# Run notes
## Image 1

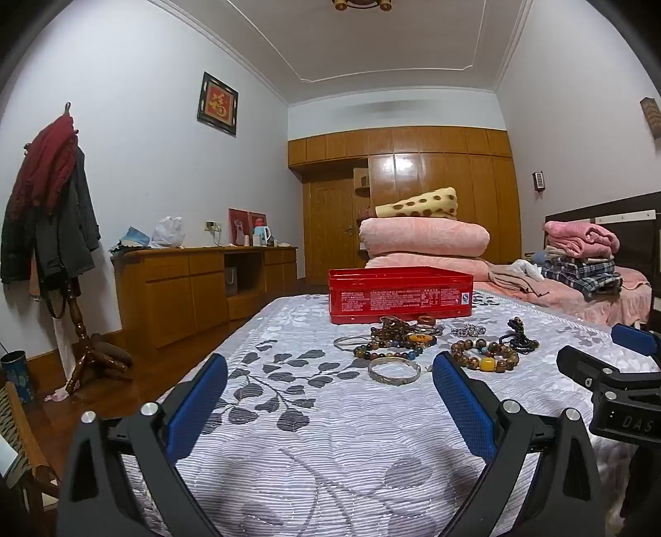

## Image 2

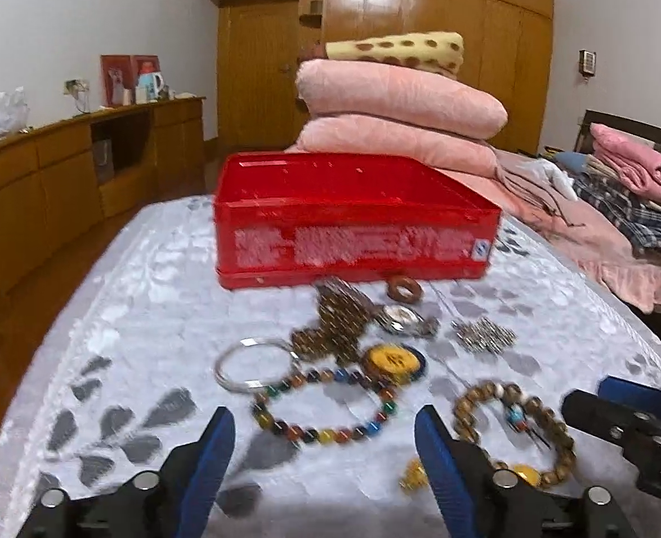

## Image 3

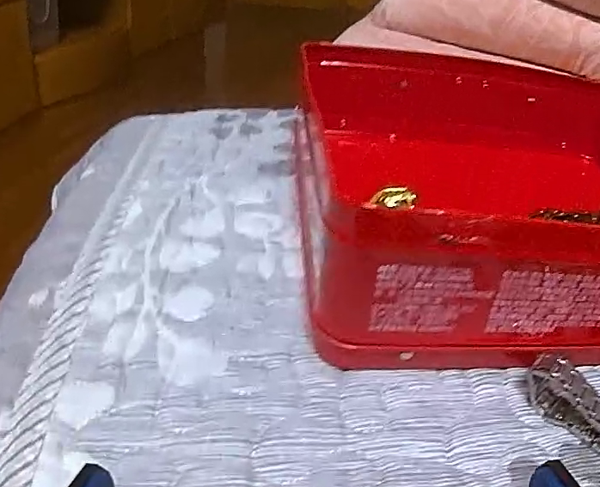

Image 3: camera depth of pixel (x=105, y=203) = 0.3m.
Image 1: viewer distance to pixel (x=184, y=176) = 1.9m.
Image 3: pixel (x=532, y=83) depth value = 0.4m.
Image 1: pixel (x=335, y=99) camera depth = 3.5m.
